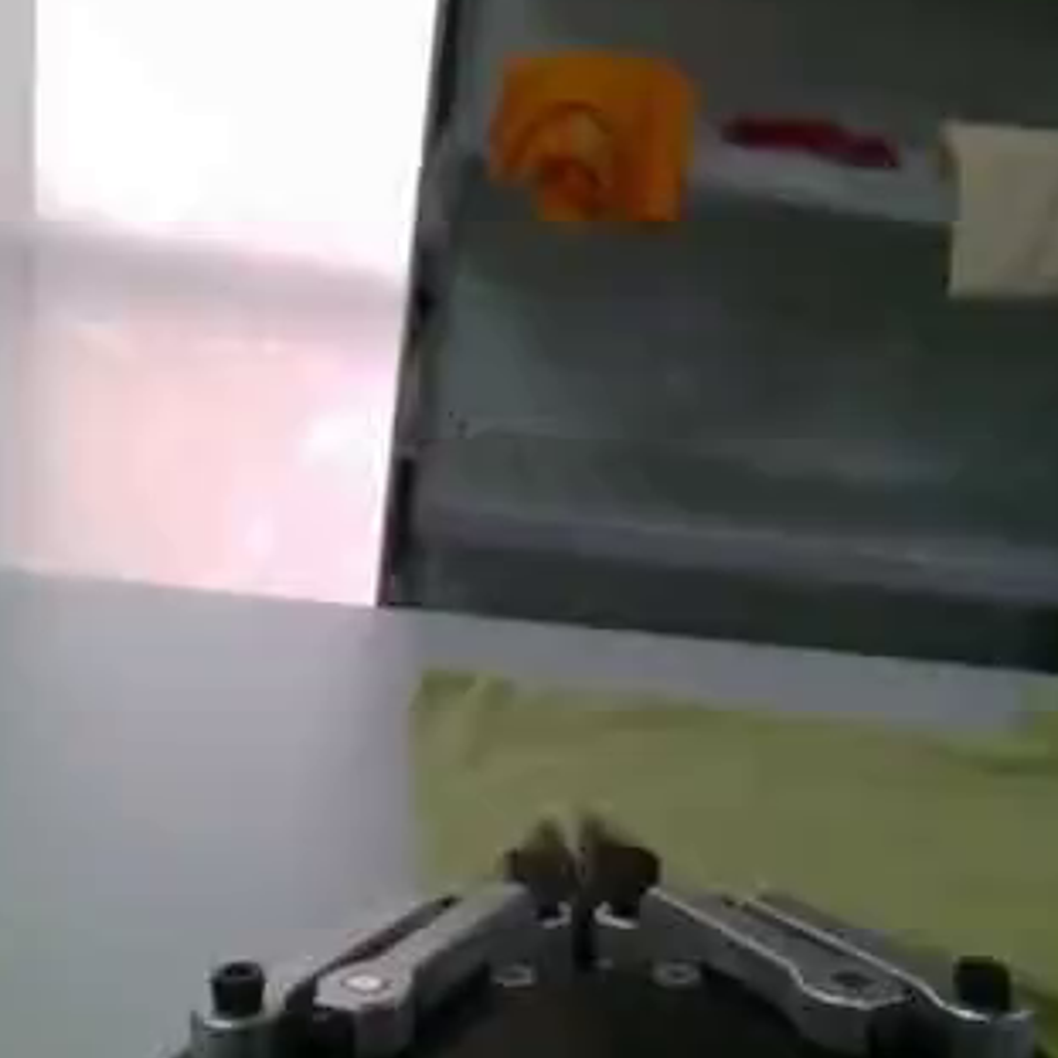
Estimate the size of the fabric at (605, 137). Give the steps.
True size ≈ 18.1 cm
Opposite edges: (491, 129), (688, 144)
Size in pixels = √((688 - 491)² + (144 - 129)²) = 198 px
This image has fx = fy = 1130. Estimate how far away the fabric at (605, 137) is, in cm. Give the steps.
Distance = focal length × true size / size in pixels = 1130 × 18.1 / 198 = 103.3 cm
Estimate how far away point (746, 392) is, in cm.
146.5
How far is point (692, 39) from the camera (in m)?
1.380
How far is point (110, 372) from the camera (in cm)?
164.2
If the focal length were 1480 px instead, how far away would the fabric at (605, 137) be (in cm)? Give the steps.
Distance = focal length × true size / size in pixels = 1480 × 18.1 / 198 = 135.3 cm
